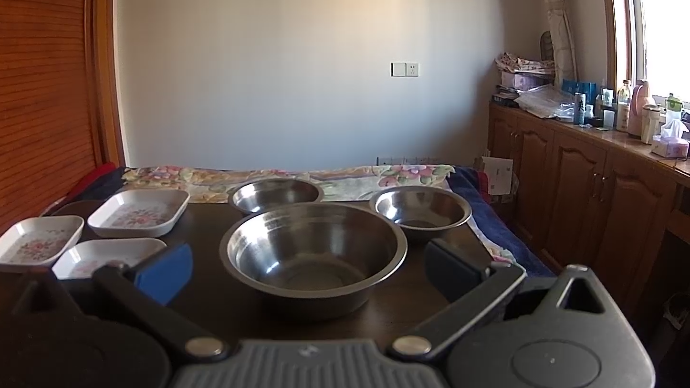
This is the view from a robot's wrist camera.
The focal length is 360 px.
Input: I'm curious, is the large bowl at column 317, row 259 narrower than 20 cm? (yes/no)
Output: Yes
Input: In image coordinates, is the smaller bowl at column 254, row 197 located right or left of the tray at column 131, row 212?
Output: Right
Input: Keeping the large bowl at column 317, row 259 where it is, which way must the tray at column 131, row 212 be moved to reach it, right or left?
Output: Right
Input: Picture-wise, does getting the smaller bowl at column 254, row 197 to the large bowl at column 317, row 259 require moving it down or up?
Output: Down
